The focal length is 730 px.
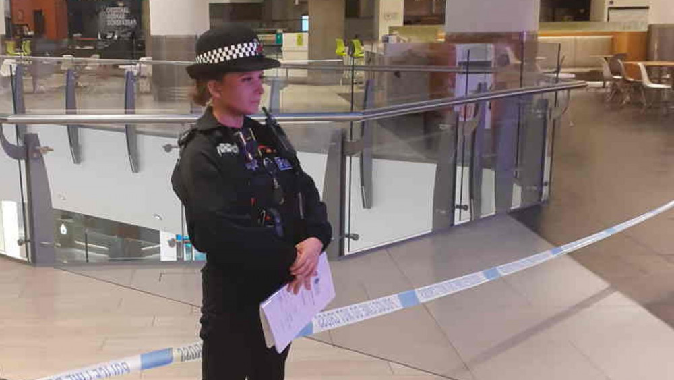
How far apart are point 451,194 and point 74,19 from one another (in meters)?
17.5

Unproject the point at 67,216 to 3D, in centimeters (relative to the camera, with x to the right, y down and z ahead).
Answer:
(-179, 17, 482)

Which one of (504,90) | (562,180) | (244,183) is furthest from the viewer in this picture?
(562,180)

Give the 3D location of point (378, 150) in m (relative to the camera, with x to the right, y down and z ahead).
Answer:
(0.28, -0.26, 4.93)

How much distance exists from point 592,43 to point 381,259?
14666mm

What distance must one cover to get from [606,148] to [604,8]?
12.7 metres

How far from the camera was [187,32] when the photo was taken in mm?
12148

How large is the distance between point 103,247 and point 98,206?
1.47 m

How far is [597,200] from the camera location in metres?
6.05

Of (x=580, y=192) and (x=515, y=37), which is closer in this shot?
(x=580, y=192)

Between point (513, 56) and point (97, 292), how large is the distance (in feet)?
18.0

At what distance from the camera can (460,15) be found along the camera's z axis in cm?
864

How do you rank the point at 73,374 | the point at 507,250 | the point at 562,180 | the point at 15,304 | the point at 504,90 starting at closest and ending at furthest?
the point at 73,374 < the point at 15,304 < the point at 507,250 < the point at 504,90 < the point at 562,180

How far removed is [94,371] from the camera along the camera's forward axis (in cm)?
229

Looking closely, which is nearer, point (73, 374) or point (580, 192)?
point (73, 374)

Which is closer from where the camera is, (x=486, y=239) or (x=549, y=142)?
(x=486, y=239)

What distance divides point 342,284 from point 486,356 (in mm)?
1111

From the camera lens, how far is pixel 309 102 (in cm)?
797

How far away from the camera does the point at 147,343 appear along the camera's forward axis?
126 inches

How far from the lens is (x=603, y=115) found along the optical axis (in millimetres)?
11859

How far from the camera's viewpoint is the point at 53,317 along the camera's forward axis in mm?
3500

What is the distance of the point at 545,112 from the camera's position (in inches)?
237

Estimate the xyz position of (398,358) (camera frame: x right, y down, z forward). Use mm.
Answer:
(263, 719, 3105)
